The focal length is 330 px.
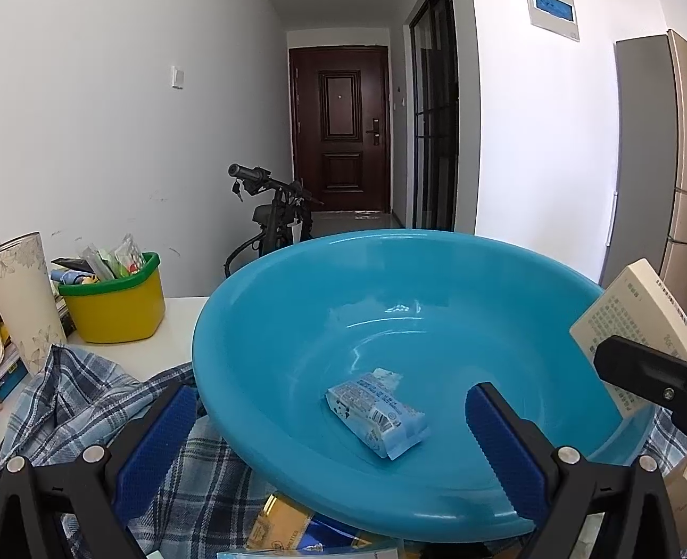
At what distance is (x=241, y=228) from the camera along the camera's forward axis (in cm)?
192.8

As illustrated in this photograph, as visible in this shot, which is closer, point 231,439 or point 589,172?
point 231,439

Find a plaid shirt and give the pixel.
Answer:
(71, 410)

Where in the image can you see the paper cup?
[26,303]

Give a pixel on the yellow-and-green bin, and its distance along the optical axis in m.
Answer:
(111,306), 0.314 m

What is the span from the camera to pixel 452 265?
362 mm

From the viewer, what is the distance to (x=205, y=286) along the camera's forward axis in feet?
4.569

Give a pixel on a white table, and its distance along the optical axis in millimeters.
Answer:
[183, 311], 424 millimeters

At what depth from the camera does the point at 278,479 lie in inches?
4.20

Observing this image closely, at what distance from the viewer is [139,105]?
2.551ft

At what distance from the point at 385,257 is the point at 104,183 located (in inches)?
30.72

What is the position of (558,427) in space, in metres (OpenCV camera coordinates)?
(0.174, 0.116, 0.201)

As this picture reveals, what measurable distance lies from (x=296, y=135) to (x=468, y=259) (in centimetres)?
384.8

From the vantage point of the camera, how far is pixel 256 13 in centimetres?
187.7

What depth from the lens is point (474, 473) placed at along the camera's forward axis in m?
0.192

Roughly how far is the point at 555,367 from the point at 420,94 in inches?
120.27

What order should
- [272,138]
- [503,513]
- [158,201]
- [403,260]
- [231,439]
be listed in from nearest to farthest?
1. [503,513]
2. [231,439]
3. [403,260]
4. [158,201]
5. [272,138]

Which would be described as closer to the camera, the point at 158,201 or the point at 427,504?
the point at 427,504

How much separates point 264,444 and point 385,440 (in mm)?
109

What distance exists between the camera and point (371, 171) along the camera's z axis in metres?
3.881

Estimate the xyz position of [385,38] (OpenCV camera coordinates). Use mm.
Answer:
(535, -2940, 3191)
